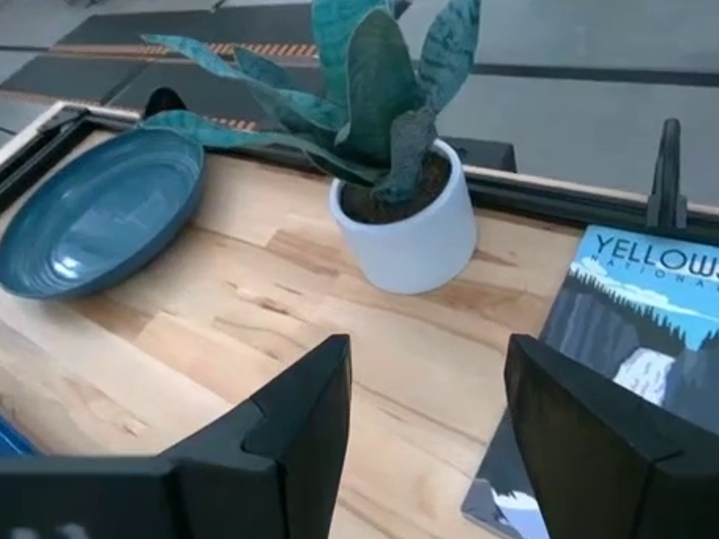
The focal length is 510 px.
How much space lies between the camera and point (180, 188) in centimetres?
58.4

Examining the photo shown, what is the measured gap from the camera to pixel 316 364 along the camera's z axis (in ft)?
0.295

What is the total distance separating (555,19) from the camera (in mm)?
2216

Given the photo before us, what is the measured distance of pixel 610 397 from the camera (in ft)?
0.241

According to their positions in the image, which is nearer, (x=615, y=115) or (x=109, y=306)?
(x=109, y=306)

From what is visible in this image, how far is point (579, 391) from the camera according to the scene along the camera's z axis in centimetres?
7.5

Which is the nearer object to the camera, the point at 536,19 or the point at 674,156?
the point at 674,156

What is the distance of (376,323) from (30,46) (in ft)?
17.598

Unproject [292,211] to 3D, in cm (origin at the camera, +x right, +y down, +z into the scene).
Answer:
(-6.4, -5.5, 50.2)

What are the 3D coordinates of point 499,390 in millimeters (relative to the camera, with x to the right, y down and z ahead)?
(90, 78, 327)

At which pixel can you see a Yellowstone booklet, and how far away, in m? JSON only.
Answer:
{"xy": [699, 339], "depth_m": 0.299}

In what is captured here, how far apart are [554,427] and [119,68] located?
409.4 centimetres

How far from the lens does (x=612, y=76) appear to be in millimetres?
1849

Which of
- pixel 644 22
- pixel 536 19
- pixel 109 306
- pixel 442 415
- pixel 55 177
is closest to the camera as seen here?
pixel 442 415

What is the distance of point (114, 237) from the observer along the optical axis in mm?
574

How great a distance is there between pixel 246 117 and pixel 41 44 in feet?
10.011

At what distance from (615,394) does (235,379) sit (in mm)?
357

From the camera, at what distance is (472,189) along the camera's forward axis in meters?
0.417
